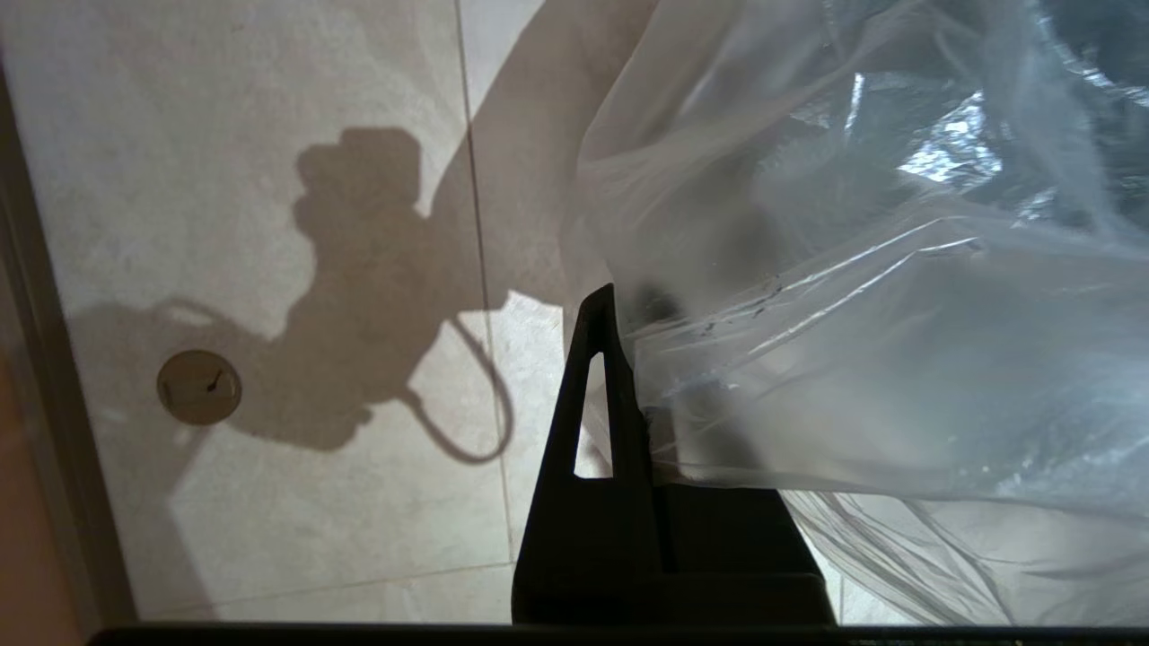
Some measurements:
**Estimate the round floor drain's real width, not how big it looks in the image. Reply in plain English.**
The real width of the round floor drain is roughly 0.061 m.

